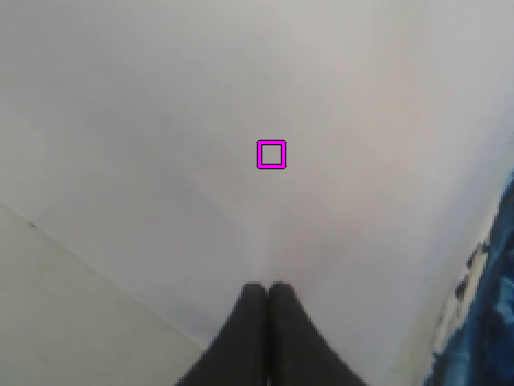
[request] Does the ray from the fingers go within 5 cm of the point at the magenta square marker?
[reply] yes
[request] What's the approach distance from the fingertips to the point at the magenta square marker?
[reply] 3.7 cm
